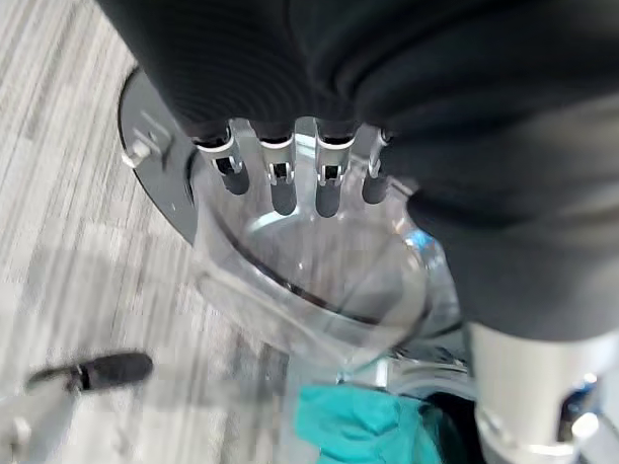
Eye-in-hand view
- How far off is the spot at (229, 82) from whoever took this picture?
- The spot at (229, 82) sits about 8 centimetres away.
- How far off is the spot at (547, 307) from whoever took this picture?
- The spot at (547, 307) sits about 7 centimetres away.
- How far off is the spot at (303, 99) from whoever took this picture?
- The spot at (303, 99) sits about 8 centimetres away.
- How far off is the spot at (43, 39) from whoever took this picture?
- The spot at (43, 39) sits about 59 centimetres away.
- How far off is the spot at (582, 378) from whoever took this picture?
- The spot at (582, 378) sits about 8 centimetres away.
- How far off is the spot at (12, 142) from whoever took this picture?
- The spot at (12, 142) sits about 54 centimetres away.
